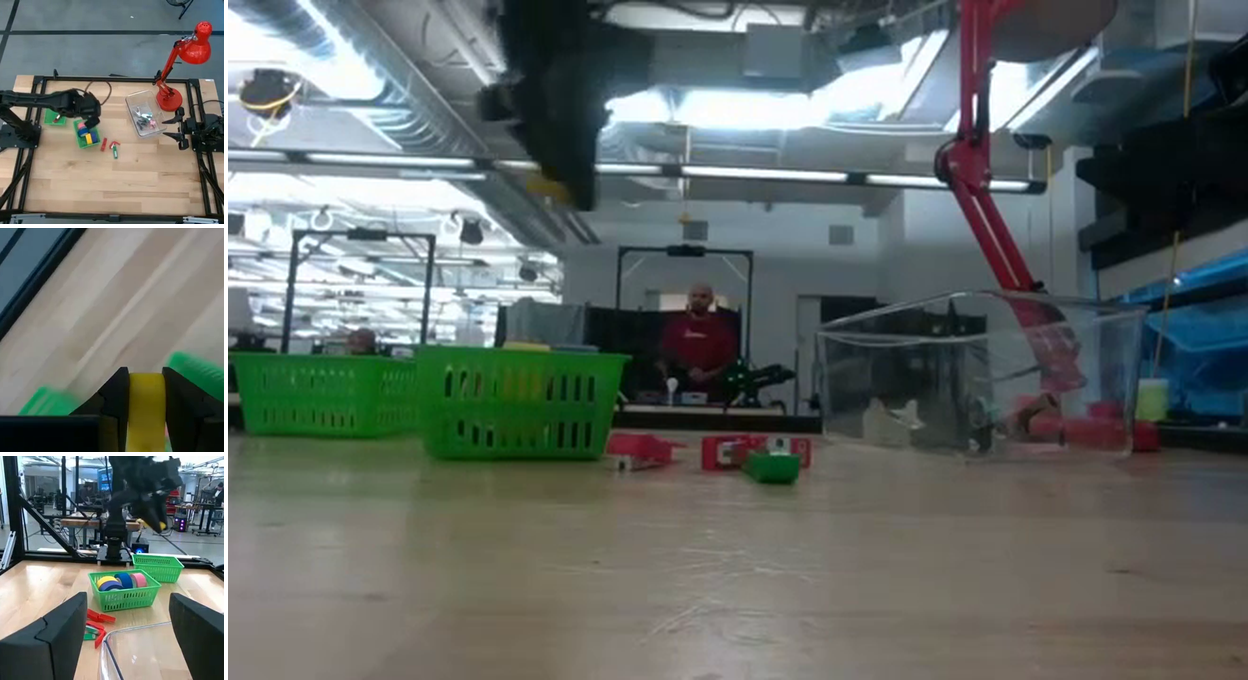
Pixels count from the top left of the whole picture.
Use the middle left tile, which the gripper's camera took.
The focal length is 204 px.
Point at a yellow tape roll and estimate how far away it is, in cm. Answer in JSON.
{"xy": [146, 405], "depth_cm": 8.6}
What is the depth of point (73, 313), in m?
0.333
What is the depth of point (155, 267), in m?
0.304
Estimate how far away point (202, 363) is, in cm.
27.0
